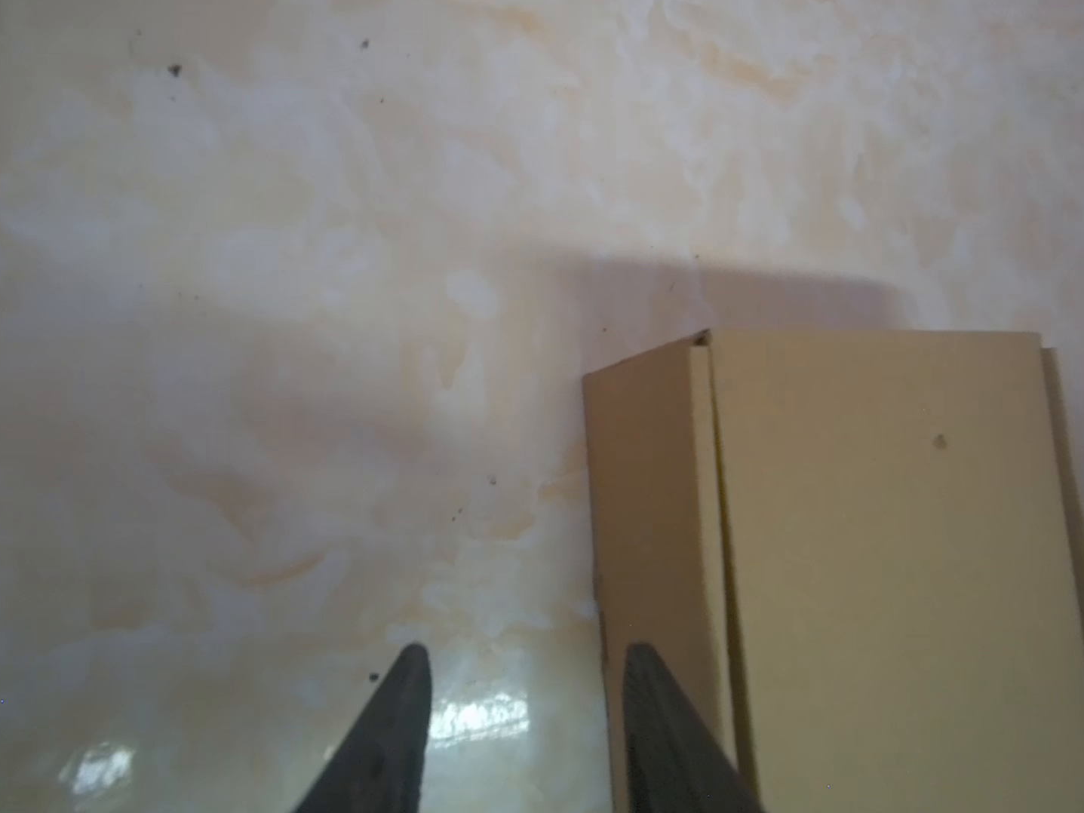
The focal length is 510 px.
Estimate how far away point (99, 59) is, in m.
0.117
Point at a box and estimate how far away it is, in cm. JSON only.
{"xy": [833, 552], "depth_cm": 12.1}
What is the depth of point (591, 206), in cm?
16.5
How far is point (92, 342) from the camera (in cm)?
11.1
